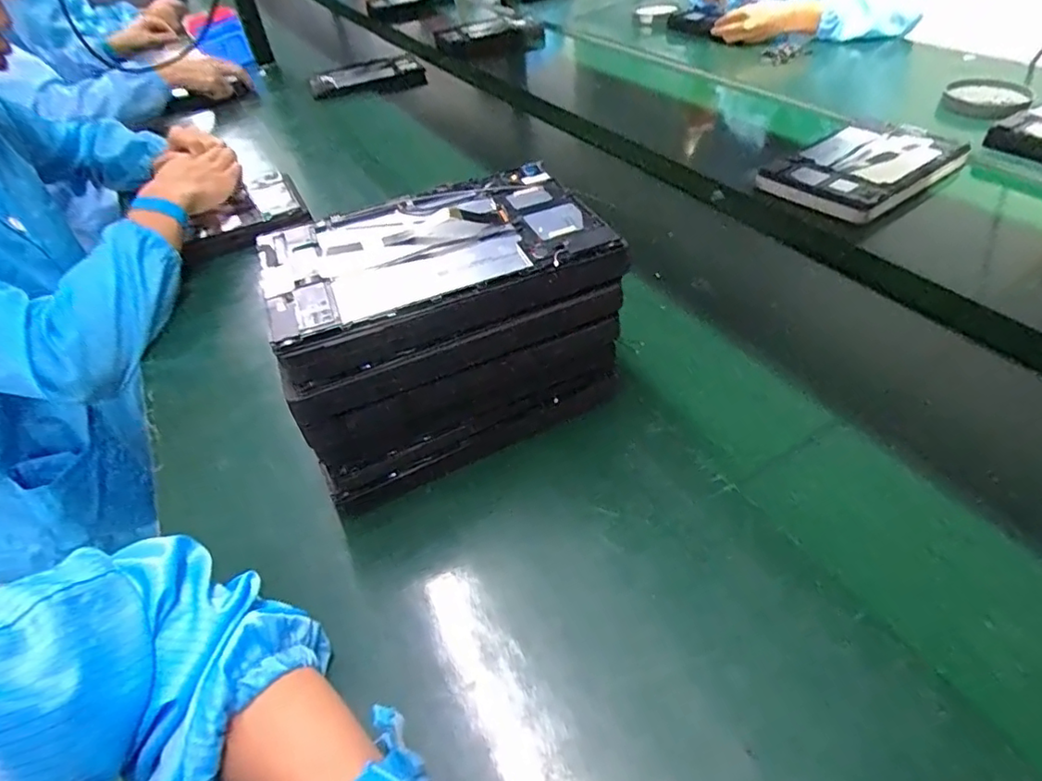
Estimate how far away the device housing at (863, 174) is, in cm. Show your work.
Endpoints: (756, 186), (969, 146)
True span ≈ 28.8 cm
Apparent span = √((969 − 756)² + (186 − 146)²) = 217 px
Focal length ≈ 580 px
Distance = focal length × true span / apparent span = 580 × 28.8 / 217 = 77.0 cm
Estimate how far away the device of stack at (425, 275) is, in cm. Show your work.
Endpoints: (273, 354), (615, 230)
True span ≈ 27.4 cm
Apparent span = √((615 − 273)² + (354 − 230)²) = 364 px
Distance = focal length × true span / apparent span = 580 × 27.4 / 364 = 43.7 cm
